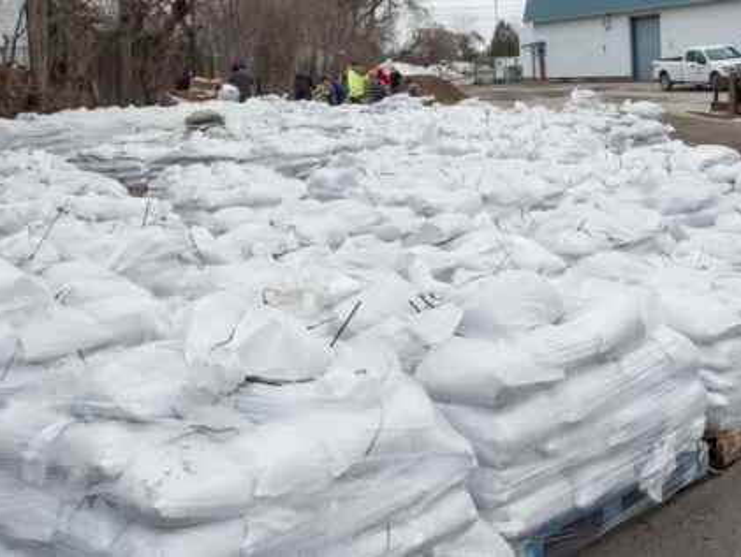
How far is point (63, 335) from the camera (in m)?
3.873
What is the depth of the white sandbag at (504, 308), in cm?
344.3
